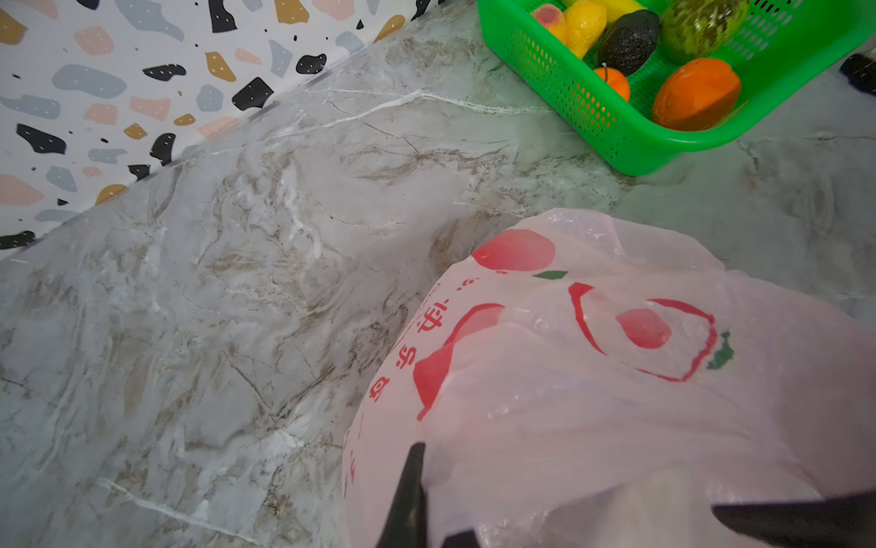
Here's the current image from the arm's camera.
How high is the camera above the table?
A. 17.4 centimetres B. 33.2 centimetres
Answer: B. 33.2 centimetres
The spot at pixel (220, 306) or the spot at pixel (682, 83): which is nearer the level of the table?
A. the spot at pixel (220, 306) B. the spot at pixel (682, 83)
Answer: A. the spot at pixel (220, 306)
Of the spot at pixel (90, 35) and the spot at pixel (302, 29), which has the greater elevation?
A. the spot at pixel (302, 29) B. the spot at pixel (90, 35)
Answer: B. the spot at pixel (90, 35)
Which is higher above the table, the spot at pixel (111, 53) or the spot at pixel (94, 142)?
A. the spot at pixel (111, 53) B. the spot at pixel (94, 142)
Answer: A. the spot at pixel (111, 53)
